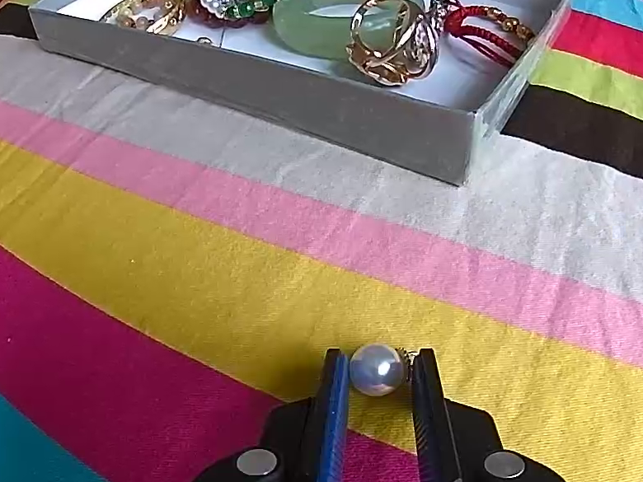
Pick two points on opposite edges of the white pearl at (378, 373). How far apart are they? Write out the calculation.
Real size: about 1.3 cm
Edges: (374, 344), (381, 395)
Size in pixels = sqrt((381 - 374)^2 + (395 - 344)^2) = 51 px
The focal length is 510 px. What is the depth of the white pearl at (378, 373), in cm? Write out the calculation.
Distance from the camera = focal length * real size / size in pixels = 510 * 1.3 / 51 = 13.0 cm
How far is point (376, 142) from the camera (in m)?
0.177
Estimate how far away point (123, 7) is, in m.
0.261
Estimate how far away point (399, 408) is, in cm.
12.6
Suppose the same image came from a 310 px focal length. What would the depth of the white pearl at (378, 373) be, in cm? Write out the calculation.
Distance from the camera = focal length * real size / size in pixels = 310 * 1.3 / 51 = 7.9 cm
